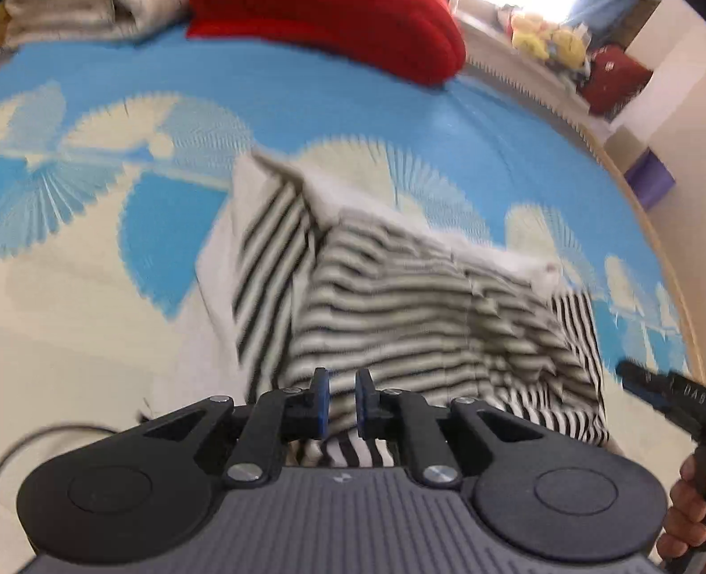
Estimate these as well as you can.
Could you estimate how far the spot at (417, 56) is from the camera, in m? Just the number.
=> 0.530
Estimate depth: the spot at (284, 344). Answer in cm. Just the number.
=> 23.1
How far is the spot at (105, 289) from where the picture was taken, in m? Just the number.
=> 0.214
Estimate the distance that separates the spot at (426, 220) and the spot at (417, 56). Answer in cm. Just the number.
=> 40.7
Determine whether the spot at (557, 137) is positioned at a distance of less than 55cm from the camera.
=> nope
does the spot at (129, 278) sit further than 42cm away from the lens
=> nope
